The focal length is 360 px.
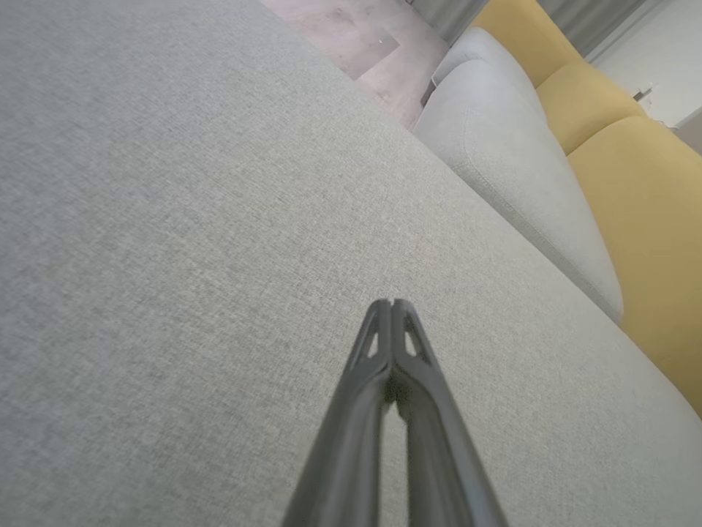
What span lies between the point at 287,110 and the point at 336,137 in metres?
0.041

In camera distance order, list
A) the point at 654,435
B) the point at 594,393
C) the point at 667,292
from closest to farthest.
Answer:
the point at 594,393 → the point at 654,435 → the point at 667,292

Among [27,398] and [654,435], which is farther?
[654,435]

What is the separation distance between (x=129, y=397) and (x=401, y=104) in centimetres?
165.5

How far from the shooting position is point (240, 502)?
0.129 metres

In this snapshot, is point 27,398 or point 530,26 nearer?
point 27,398

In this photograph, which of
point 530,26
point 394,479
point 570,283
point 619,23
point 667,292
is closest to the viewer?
point 394,479

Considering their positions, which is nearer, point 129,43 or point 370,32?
point 129,43

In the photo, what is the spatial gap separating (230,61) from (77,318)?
21.3 cm

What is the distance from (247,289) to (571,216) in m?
0.774

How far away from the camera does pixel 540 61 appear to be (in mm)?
2340

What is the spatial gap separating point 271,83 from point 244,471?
26.1 cm

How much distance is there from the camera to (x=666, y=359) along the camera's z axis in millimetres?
666

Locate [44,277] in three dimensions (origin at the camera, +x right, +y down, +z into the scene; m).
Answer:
(-0.107, 0.005, 0.133)

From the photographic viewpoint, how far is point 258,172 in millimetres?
215

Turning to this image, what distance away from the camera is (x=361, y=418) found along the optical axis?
0.065 metres

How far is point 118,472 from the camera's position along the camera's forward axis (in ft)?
0.385

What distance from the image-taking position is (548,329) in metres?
0.310

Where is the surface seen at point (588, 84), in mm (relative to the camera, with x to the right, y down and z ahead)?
(1217, -927, 1730)

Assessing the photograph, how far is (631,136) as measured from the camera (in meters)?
1.214

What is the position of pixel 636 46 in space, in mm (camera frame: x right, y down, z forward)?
(1966, -1513, 2264)

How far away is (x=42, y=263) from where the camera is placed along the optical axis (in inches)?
5.32

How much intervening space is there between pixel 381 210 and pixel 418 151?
153 mm
